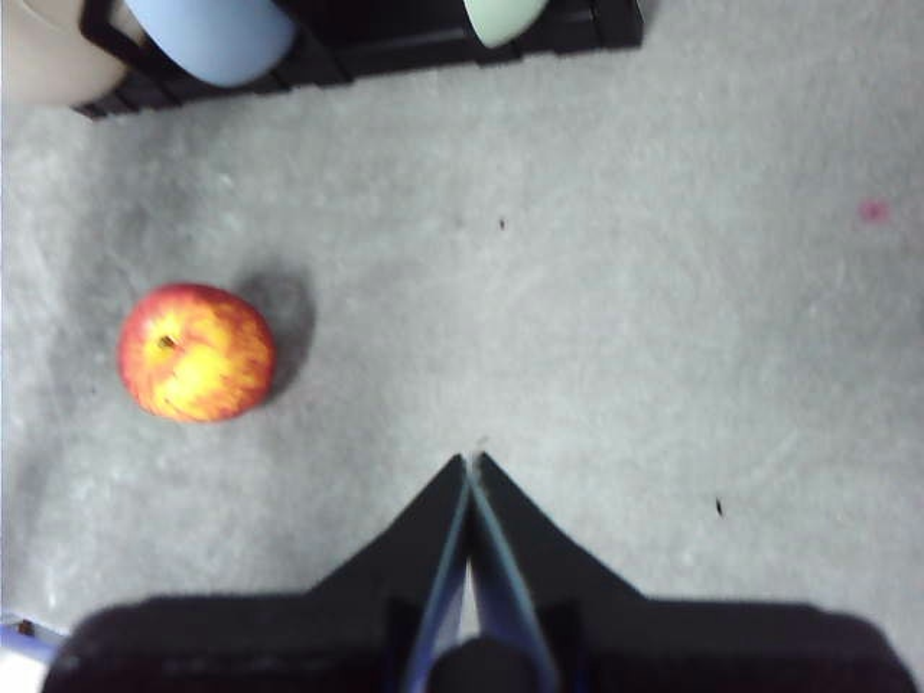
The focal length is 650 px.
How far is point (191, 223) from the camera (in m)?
0.419
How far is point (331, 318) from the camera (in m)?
0.362
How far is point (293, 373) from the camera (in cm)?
36.7
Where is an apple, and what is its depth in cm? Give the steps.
Pixel: (197, 350)
Edge pixels: (197, 285), (197, 420)
Size in pixels = 420 - 285 = 135 px
Real size: about 6.9 cm
Distance from the camera = focal length * real size / size in pixels = 650 * 6.9 / 135 = 33.2 cm
